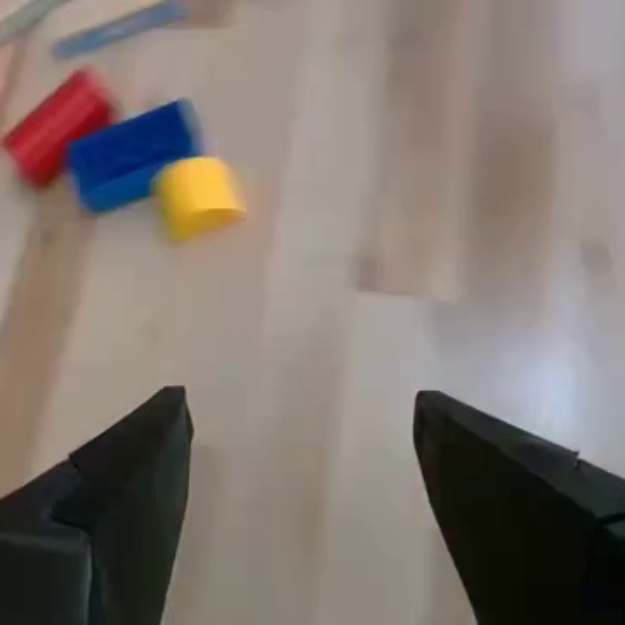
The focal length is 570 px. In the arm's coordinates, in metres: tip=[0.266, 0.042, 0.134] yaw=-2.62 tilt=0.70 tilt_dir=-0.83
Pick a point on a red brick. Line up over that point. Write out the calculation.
Red brick: at (54, 127)
Going straight down, the gripper lands at: (337, 462)
Error right in the picture ≈ -0.133 m
Error up in the picture ≈ 0.164 m
Picture right, in the arm's axes = (cos(yaw), sin(yaw)) = (cos(-2.62), sin(-2.62)) = (-0.867, -0.498)
Picture up, in the arm's axes = (-sin(yaw), cos(yaw)) = (0.498, -0.867)
Move = error right × picture right + error up × picture up = -0.133 × (-0.867, -0.498) + 0.164 × (0.498, -0.867) = (0.197, -0.076) m
Target = tip + move = (0.266, 0.042) + (0.197, -0.076) = (0.463, -0.034) m
Distance to move = √(0.197² + (-0.076)²) = 0.211 m
Already lined up (within 0.02 m)? 0.211 ≥ 0.02, so no
